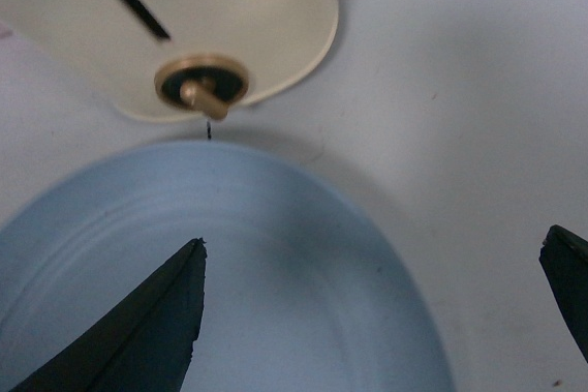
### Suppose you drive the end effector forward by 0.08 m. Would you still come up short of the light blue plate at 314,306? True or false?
False.

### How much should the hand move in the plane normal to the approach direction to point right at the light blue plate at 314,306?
Move the gripper 11 mm to the left and 71 mm down.

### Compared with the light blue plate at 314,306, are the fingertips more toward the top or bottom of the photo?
The fingertips are nearer the top of the photo than the light blue plate at 314,306.

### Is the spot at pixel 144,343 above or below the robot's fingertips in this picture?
In the picture, the spot at pixel 144,343 is below the robot's fingertips.

